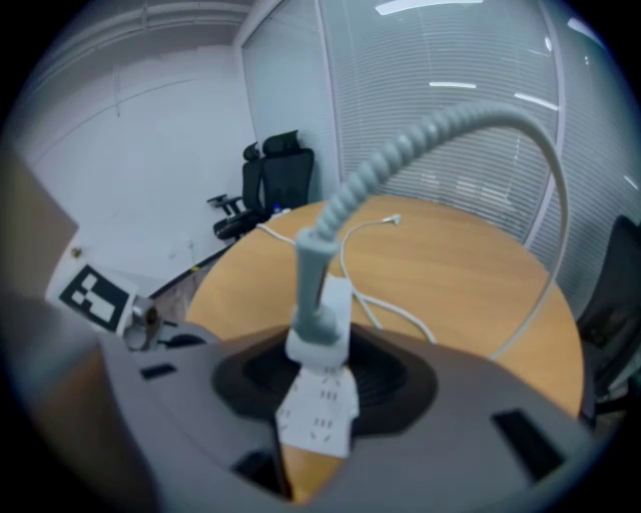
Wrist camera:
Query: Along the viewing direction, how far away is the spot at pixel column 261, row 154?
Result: Approximately 1.332 metres.
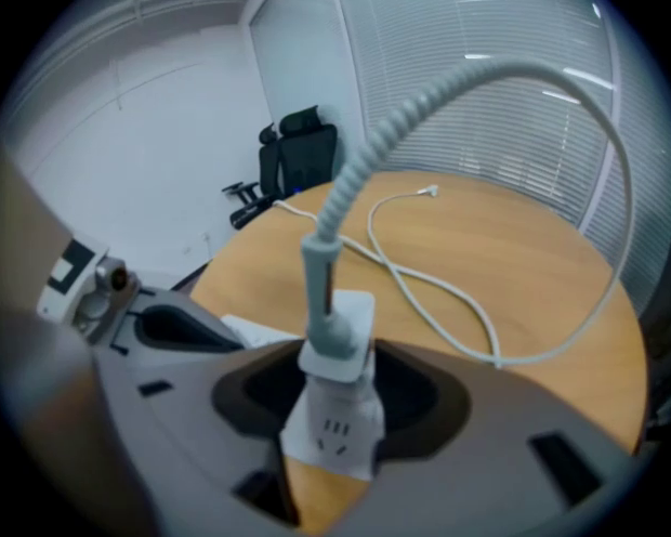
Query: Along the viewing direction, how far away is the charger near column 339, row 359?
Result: Approximately 0.065 metres.
